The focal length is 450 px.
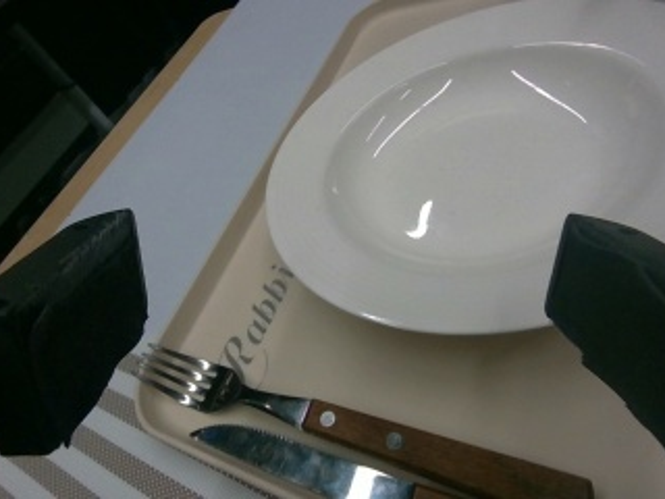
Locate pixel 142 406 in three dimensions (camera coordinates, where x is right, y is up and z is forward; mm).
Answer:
(-95, -78, 221)

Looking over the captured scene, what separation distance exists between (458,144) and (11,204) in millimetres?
1795

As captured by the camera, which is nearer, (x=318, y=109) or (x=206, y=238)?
(x=318, y=109)

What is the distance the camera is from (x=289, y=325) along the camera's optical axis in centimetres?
23.0

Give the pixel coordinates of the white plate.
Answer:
[497,165]

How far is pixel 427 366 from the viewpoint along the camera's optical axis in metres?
0.19

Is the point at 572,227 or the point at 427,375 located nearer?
the point at 572,227

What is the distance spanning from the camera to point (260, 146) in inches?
13.76

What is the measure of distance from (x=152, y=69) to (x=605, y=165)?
2053 mm

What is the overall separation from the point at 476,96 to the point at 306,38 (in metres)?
0.23

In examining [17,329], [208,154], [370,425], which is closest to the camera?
[17,329]

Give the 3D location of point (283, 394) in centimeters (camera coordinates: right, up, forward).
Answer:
(-2.3, -6.6, 20.7)

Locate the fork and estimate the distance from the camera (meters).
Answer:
(310, 410), 0.180 meters

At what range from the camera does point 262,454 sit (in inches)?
7.47

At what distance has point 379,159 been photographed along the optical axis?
0.28 metres

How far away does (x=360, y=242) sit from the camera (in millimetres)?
221

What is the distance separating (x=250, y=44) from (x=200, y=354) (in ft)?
1.23

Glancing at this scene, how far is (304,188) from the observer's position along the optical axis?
0.24 meters

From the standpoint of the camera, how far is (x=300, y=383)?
207 mm
